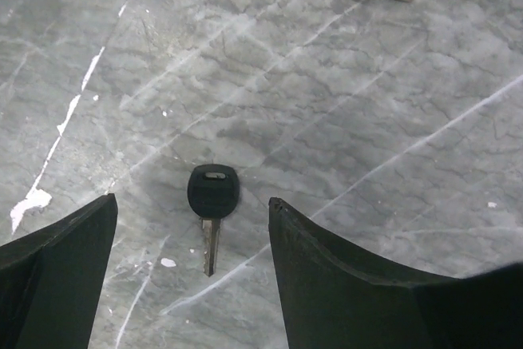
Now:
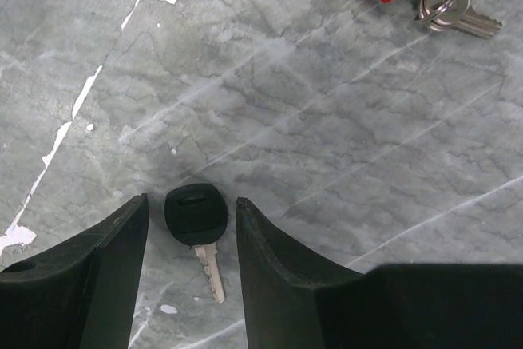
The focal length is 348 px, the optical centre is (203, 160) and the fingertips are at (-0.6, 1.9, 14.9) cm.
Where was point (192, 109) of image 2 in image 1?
[178, 77]
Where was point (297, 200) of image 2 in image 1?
[271, 150]
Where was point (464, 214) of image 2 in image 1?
[417, 154]
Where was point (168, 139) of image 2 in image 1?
[160, 103]
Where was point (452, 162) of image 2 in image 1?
[398, 107]
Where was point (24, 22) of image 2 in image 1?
[44, 17]
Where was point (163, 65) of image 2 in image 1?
[152, 43]
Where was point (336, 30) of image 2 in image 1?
[286, 4]
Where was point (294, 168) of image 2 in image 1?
[265, 122]
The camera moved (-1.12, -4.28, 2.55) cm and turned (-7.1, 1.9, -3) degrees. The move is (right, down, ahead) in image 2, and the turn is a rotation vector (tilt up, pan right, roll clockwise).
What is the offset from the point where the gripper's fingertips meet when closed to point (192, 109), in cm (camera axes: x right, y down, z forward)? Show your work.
Same point in image 1: (178, 77)
Lens distortion: small
Without the rotation = (178, 77) rotated by (7.1, -1.9, 3) degrees = (171, 28)
Parallax in y = 28 - 109 = -81 px
Pixels from centre = 28 - 160 = -132 px
Depth = (focal length * move down - pixels from centre * move ahead) / parallax = (348 * (-4.28) - (-132) * 2.55) / (-81) = (-1489.44 - (-336.6)) / (-81) = -1152.84 / (-81) = 14.2 cm
Right of the camera = (x - centre x) * depth / focal length = (192 - 203) * 14.2 / 348 = -0.4 cm
Down from the camera = (y - centre y) * depth / focal length = (109 - 160) * 14.2 / 348 = -2.1 cm
From the fingertips = (right, down, depth) - fingertips = (-0.4, -2.1, 14.2) - (-0.6, 1.9, 14.9) = (0.2, -4.0, -0.7) cm
If I closed now, would that point be between the fingertips? no
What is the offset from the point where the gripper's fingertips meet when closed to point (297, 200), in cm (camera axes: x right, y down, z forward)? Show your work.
Same point in image 1: (271, 150)
Lens distortion: small
Without the rotation = (271, 150) rotated by (7.1, -1.9, 3) degrees = (261, 110)
Parallax in y = 110 - 200 = -90 px
Pixels from centre = 110 - 160 = -50 px
Depth = (focal length * move down - pixels from centre * move ahead) / parallax = (348 * (-4.28) - (-50) * 2.55) / (-90) = (-1489.44 - (-127.5)) / (-90) = -1361.94 / (-90) = 15.1 cm
Right of the camera = (x - centre x) * depth / focal length = (297 - 203) * 15.1 / 348 = 4.1 cm
Down from the camera = (y - centre y) * depth / focal length = (200 - 160) * 15.1 / 348 = 1.7 cm
From the fingertips = (right, down, depth) - fingertips = (4.1, 1.7, 15.1) - (-0.6, 1.9, 14.9) = (4.7, -0.2, 0.2) cm
If I closed now, would that point be between the fingertips? maybe
